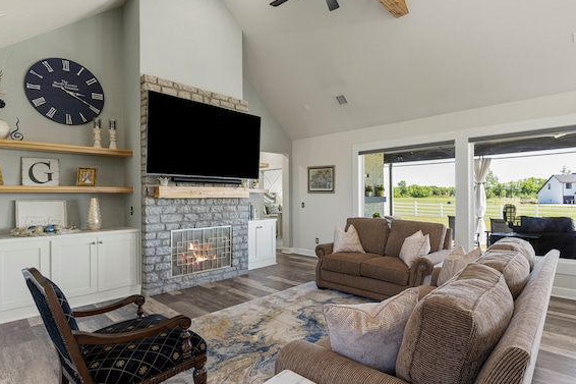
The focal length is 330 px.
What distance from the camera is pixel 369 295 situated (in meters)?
3.92

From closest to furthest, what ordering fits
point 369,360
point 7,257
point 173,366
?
point 369,360
point 173,366
point 7,257

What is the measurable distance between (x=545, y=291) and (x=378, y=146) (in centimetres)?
466

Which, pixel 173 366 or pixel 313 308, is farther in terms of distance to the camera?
pixel 313 308

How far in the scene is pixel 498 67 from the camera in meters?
4.15

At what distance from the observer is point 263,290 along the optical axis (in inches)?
175

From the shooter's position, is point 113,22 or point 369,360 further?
point 113,22

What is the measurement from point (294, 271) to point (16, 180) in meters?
3.97

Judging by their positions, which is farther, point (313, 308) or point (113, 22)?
point (113, 22)

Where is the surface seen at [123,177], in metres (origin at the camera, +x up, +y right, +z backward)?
(0.20, -2.39, -4.84)

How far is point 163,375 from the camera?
71.1 inches

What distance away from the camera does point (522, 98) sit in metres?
4.29

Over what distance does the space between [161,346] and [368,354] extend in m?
1.20

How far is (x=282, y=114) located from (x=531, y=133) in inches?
172

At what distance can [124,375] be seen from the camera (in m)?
1.68

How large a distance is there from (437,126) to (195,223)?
4026mm

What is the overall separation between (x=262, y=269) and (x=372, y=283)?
237 cm

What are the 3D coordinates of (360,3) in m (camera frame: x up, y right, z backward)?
(2.49, 0.97, -4.32)

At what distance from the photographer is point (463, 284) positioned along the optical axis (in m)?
1.25

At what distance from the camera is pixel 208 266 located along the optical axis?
498cm

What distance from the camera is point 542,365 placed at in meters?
2.46

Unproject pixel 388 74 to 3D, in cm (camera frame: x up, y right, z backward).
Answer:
(180, 155, -499)

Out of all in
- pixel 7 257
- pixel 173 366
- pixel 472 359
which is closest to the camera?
pixel 472 359
